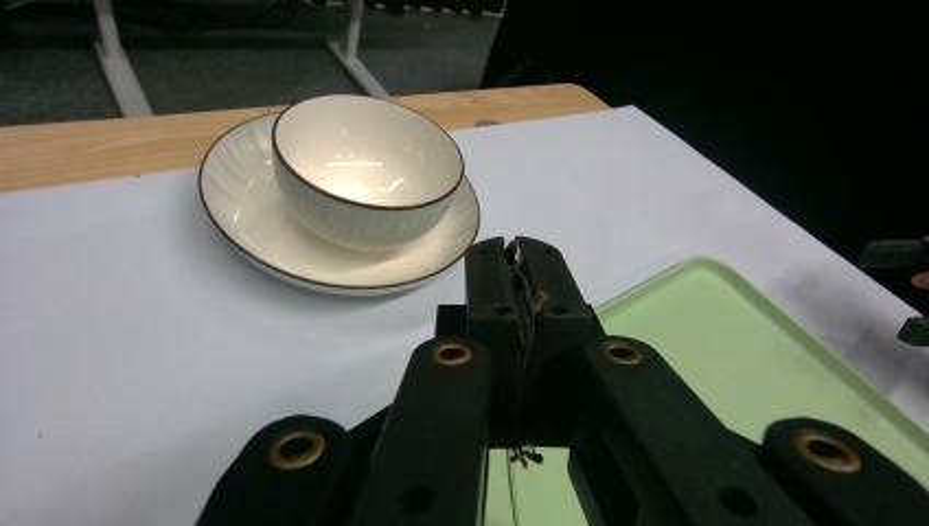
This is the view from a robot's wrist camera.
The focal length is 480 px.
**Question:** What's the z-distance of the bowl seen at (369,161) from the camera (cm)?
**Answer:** 32.8 cm

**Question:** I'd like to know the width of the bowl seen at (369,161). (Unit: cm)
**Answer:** 11.0 cm

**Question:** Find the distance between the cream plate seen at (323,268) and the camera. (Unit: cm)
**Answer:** 29.3 cm

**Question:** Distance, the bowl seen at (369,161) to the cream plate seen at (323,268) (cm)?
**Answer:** 8.4 cm

